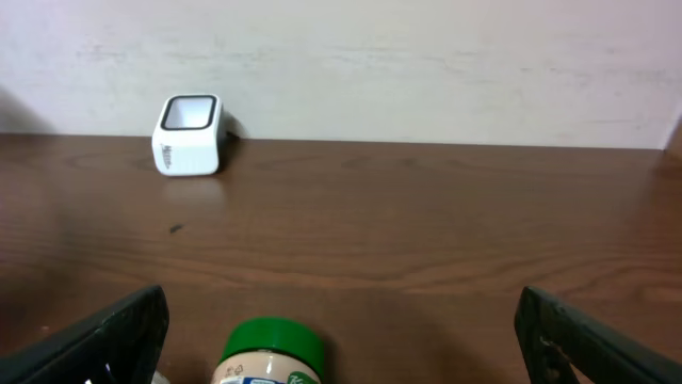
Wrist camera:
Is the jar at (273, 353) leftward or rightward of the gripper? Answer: left
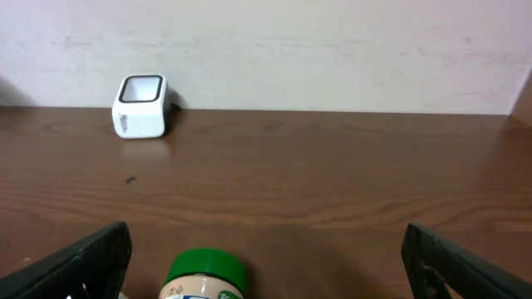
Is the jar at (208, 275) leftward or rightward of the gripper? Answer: left
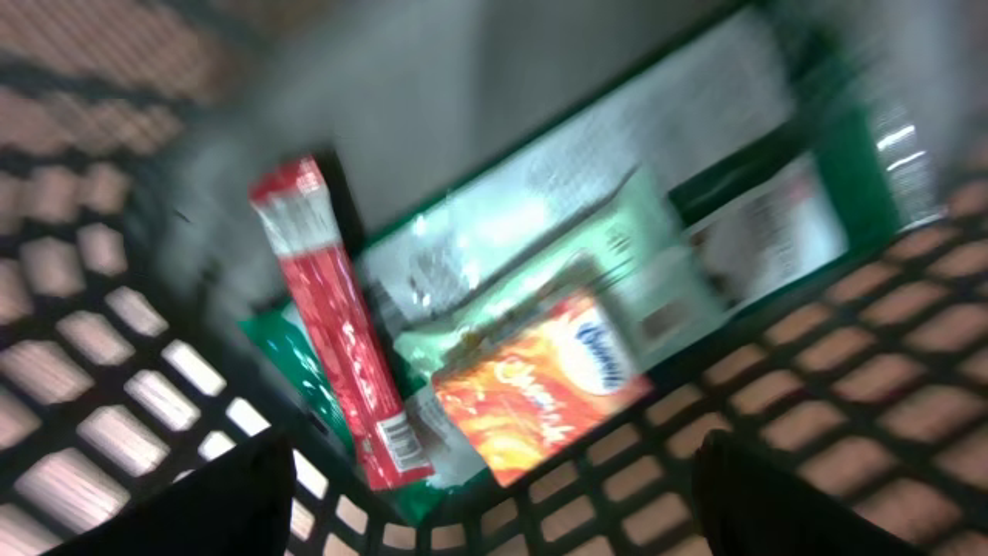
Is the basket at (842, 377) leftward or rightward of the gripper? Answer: right
